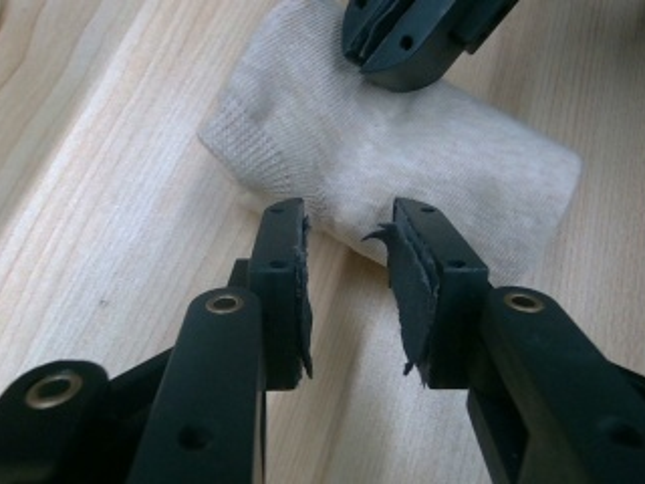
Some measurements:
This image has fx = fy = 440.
Input: how far between the sock at (x=394, y=152) and the point at (x=1, y=289)
Tell me briefly.
Output: Looks like 119 millimetres.
Input: I want to know how far the point at (x=353, y=337) is from the point at (x=601, y=178). Tell me briefly.
Output: About 102 millimetres, straight-line.
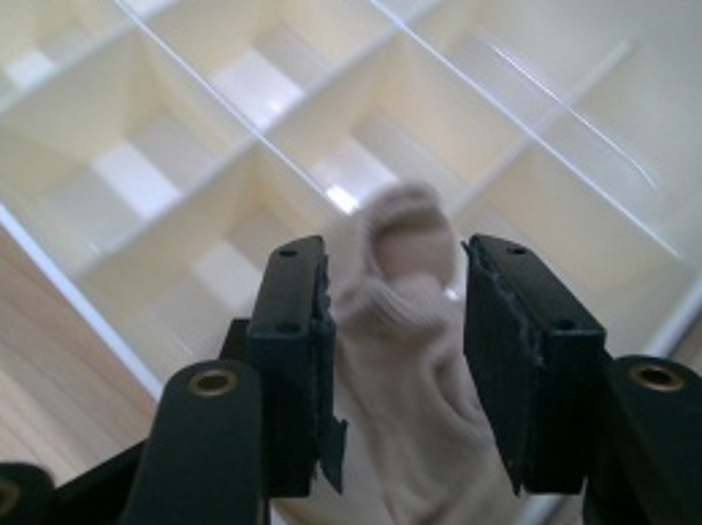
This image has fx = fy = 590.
Input: how far between the point at (x=66, y=115) and the point at (x=253, y=171)
Tell me briefly.
Output: Looks like 65 millimetres.
Input: I want to know how far the point at (x=448, y=163) is from the point at (x=535, y=453). Tell me briefly.
Output: About 168 millimetres, straight-line.
